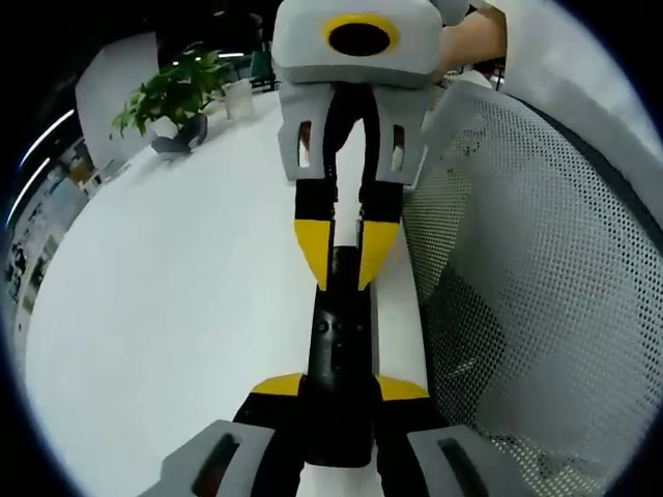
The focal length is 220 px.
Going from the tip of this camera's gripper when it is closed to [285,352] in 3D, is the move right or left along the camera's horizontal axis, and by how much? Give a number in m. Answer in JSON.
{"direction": "left", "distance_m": 0.037}

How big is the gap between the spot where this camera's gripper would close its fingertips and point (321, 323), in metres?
0.025

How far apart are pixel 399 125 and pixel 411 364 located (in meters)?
0.149

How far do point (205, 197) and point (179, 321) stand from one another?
19.3 cm

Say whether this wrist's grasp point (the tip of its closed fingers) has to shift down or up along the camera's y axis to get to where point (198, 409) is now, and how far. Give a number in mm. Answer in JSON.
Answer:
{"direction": "down", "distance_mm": 53}

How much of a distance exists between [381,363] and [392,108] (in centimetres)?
15.7

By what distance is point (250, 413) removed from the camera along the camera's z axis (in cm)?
6.7

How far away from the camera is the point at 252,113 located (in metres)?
0.522

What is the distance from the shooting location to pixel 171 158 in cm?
37.1

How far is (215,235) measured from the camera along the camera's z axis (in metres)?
0.209

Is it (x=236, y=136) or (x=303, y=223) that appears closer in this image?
(x=303, y=223)

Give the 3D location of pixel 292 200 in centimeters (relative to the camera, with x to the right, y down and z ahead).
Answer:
(-5.8, -7.5, 24.1)

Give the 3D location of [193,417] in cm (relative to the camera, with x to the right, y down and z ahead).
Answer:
(-10.9, 11.0, 10.2)

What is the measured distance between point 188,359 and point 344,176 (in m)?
0.268

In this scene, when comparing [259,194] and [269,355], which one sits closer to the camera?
[269,355]

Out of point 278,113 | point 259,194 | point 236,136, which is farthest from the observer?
point 278,113

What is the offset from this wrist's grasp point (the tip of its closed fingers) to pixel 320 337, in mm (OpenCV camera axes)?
(-12, -6, 8)

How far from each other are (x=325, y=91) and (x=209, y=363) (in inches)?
7.72

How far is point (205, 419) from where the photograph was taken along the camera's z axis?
4.04 inches

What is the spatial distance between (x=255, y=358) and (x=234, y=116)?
694 millimetres

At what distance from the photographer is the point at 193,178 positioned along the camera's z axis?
30.4cm

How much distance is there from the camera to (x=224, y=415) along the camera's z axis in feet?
0.352

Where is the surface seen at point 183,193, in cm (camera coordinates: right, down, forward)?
(-26.0, -11.9, 27.5)

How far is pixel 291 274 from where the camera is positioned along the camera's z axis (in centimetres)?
17.8

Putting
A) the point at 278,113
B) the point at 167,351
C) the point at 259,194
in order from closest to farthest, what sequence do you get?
the point at 167,351, the point at 259,194, the point at 278,113

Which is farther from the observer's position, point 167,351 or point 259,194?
point 259,194

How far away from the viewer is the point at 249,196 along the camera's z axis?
251 millimetres
